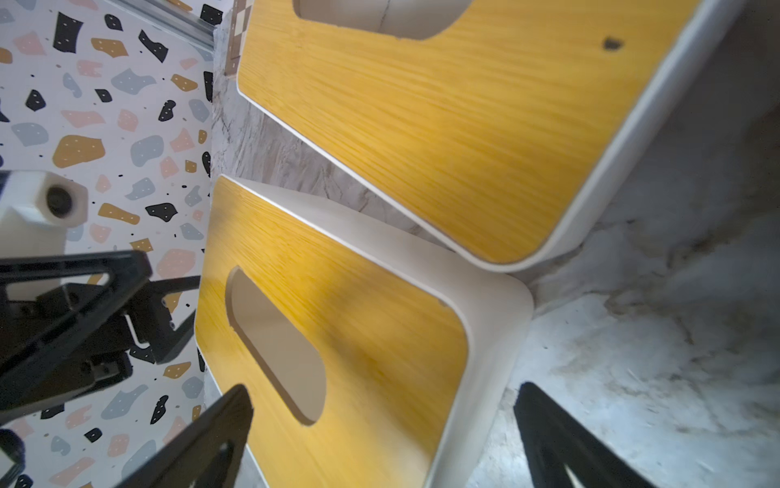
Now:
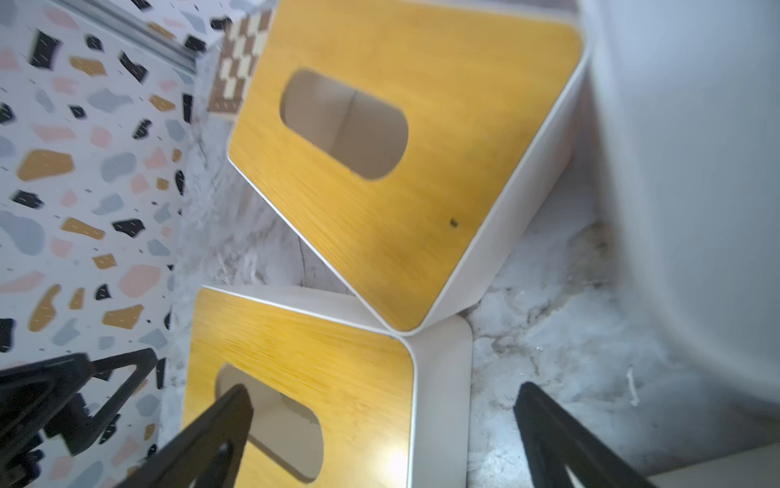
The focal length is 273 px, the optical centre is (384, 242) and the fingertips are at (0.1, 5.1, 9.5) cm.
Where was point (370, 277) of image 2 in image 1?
[438, 188]
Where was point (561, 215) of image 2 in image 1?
[730, 95]
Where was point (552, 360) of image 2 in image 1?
[719, 321]
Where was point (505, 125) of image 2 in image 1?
out of view
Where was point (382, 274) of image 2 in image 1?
[461, 177]
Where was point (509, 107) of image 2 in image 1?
out of view
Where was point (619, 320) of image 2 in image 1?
out of view
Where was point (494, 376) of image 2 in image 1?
[610, 348]
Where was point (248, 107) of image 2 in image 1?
[256, 16]
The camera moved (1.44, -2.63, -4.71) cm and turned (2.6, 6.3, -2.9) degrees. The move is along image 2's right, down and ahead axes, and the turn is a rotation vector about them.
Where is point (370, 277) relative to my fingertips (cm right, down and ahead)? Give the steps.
Same point in image 1: (438, 188)
Lens distortion: small
With the camera's turn undone = (438, 188) rotated by (-2.6, -6.3, 2.9) degrees = (409, 204)
Parallax in y = 204 - 277 = -73 px
Pixels from centre = 204 - 242 = -38 px
Depth = (focal length * move down - pixels from centre * move ahead) / parallax = (273 * (-2.63) - (-38) * (-4.71)) / (-73) = (-717.99 - 178.98) / (-73) = -896.97 / (-73) = 12.3 cm
Right of the camera = (x - centre x) * depth / focal length = (370 - 384) * 12.3 / 273 = -0.6 cm
Down from the camera = (y - centre y) * depth / focal length = (277 - 242) * 12.3 / 273 = 1.6 cm
Offset = (right, down, depth) - fingertips = (-0.6, 1.6, 12.3) - (0.1, 5.1, 9.5) = (-0.7, -3.5, 2.8) cm
Between the fingers? no
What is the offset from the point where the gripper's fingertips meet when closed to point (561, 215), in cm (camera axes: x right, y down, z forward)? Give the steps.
Same point in image 1: (730, 95)
Lens distortion: small
With the camera's turn undone = (730, 95) rotated by (-2.6, -6.3, 2.9) degrees = (661, 141)
Parallax in x = 661 - 561 = 100 px
Pixels from centre = 661 - 384 = 277 px
Depth = (focal length * move right - pixels from centre * move ahead) / parallax = (273 * 1.44 - 277 * (-4.71)) / 100 = (393.12 - (-1304.67)) / 100 = 1697.79 / 100 = 17.0 cm
Right of the camera = (x - centre x) * depth / focal length = (561 - 384) * 17.0 / 273 = 11.0 cm
Down from the camera = (y - centre y) * depth / focal length = (215 - 242) * 17.0 / 273 = -1.7 cm
Offset = (right, down, depth) - fingertips = (11.0, -1.7, 17.0) - (0.1, 5.1, 9.5) = (10.9, -6.8, 7.5) cm
Between the fingers? no
